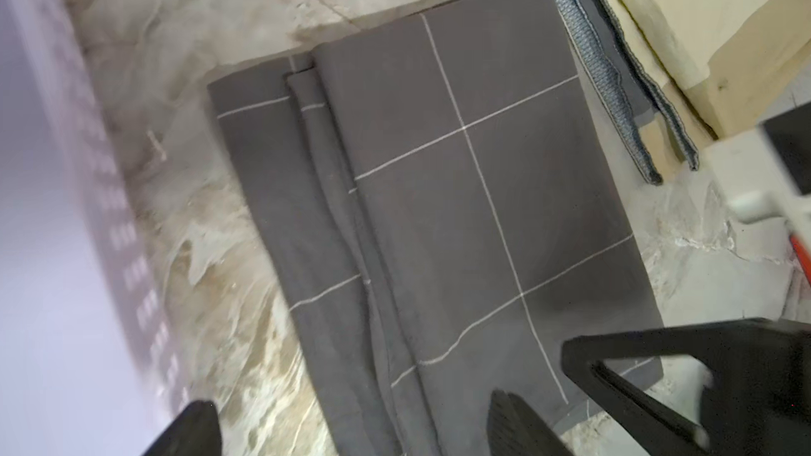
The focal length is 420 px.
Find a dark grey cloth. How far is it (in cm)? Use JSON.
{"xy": [410, 142], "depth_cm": 22.7}
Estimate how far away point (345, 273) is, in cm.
23.1
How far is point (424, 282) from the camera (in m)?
0.230
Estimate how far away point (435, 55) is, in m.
0.233
